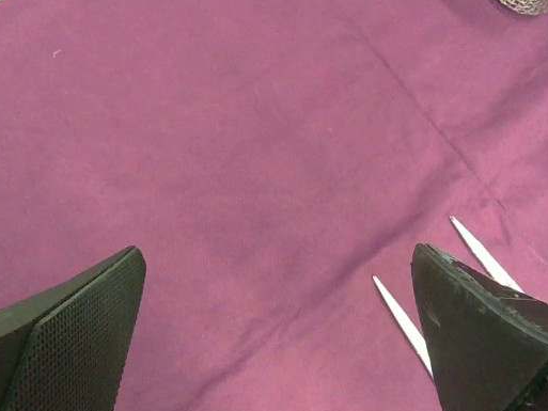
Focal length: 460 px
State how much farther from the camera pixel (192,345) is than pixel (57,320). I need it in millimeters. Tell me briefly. The range offset of pixel (192,345) beyond pixel (57,320) is 197 mm.
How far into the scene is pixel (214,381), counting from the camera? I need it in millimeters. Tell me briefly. The depth of pixel (214,381) is 285 mm.
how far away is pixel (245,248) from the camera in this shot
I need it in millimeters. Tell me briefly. Looking through the camera, pixel (245,248) is about 300 mm away.
